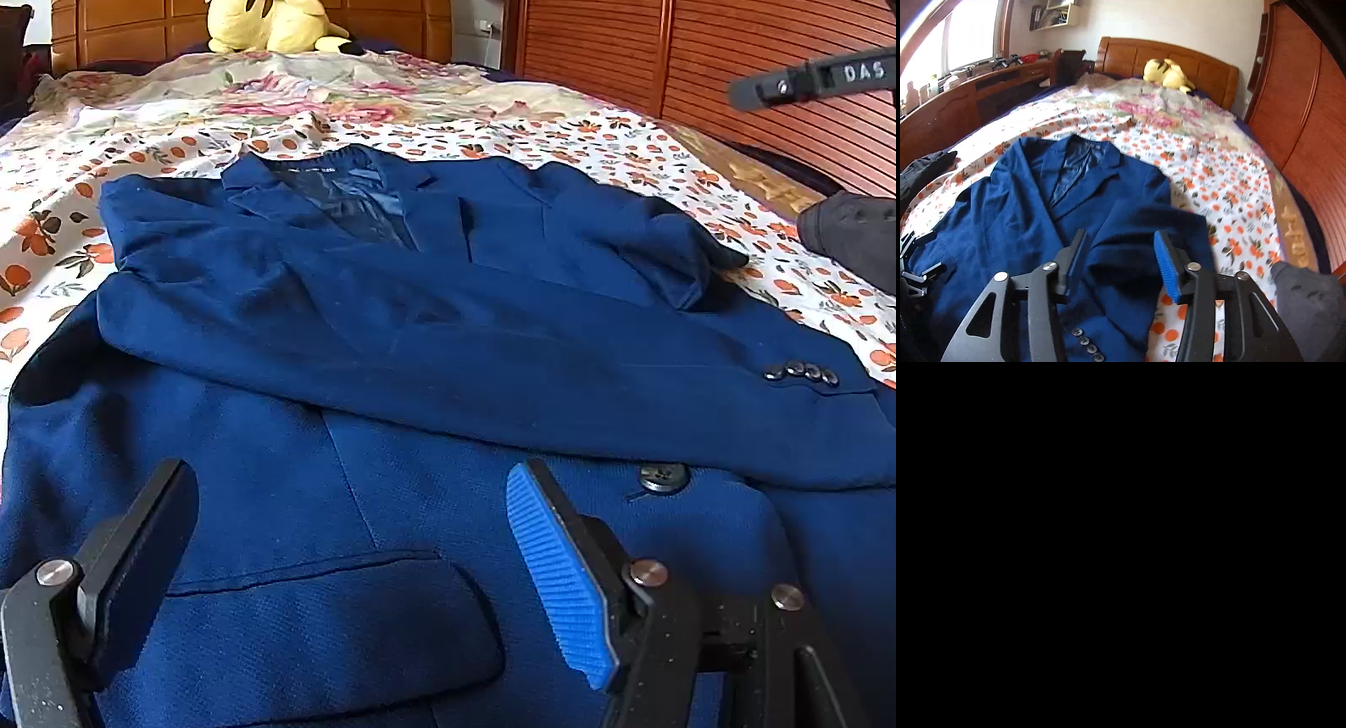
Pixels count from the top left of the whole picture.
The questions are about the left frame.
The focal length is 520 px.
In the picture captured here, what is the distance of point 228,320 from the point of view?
22.9 cm

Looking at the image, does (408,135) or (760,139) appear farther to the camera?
(760,139)

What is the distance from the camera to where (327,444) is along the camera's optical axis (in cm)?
19.2

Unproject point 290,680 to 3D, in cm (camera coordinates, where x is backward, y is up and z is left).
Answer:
(-10.5, -7.7, 3.4)

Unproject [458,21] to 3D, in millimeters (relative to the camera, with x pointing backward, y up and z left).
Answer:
(-1833, 1398, -106)

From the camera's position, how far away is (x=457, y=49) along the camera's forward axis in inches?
74.14

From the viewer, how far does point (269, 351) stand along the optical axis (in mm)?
220

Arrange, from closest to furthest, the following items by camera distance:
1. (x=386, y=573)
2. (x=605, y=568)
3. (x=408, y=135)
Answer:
(x=605, y=568) < (x=386, y=573) < (x=408, y=135)

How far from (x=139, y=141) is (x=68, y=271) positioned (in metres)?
0.471

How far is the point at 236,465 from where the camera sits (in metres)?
0.175

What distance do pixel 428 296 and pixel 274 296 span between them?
0.293 ft

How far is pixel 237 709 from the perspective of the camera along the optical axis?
95mm

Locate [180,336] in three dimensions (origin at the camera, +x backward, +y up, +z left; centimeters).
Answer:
(-21.1, 1.2, 11.8)

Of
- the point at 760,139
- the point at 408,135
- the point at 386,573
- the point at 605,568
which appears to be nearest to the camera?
the point at 605,568

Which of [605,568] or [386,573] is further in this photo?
[386,573]

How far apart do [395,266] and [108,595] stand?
27.6 cm

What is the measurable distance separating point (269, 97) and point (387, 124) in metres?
0.431

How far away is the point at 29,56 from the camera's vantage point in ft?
3.200

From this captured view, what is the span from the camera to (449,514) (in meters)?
0.164

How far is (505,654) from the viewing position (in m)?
0.120

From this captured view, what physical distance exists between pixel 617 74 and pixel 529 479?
4.751ft

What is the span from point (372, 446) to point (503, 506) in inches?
2.15

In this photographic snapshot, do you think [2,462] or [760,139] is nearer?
[2,462]
